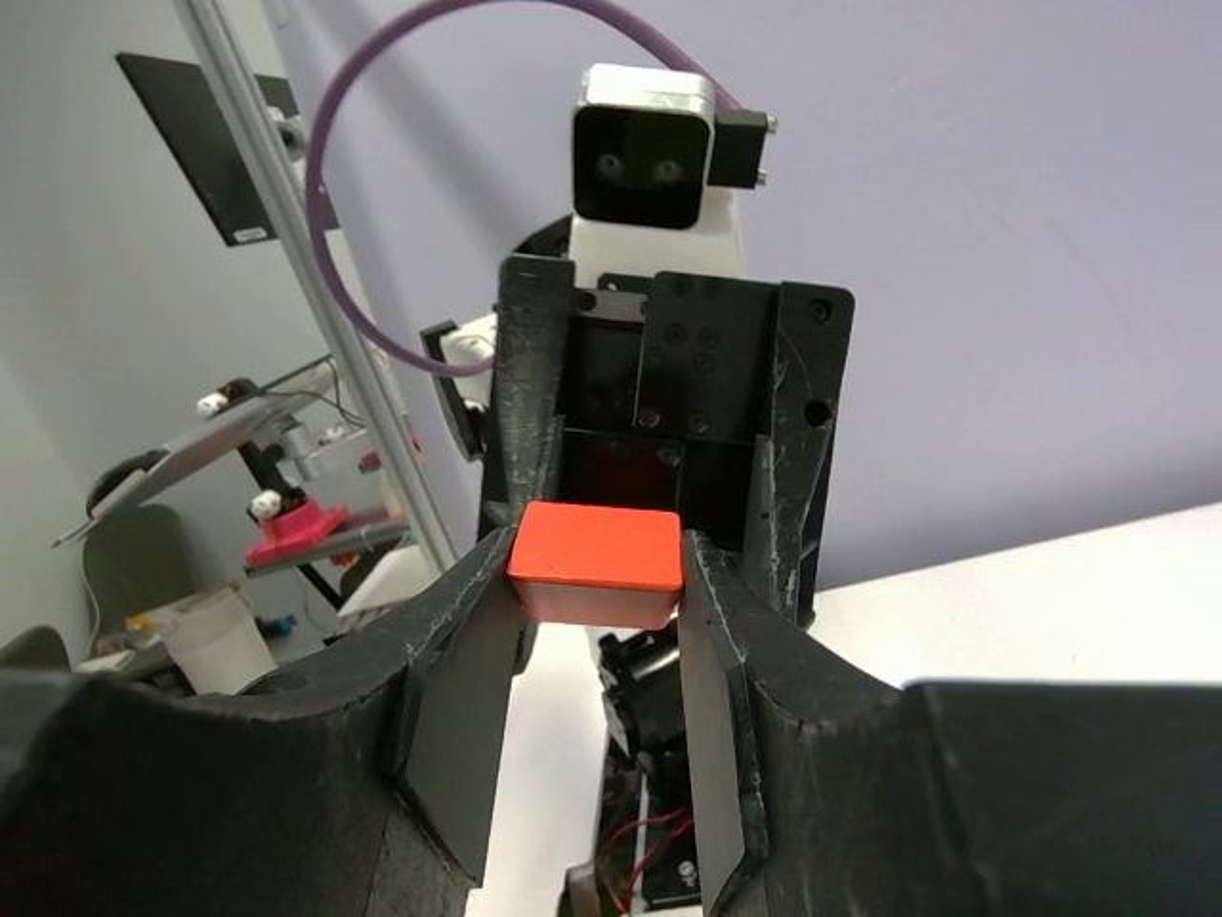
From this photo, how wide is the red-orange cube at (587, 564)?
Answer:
roughly 2.9 centimeters
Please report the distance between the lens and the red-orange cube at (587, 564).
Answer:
roughly 12.6 centimeters
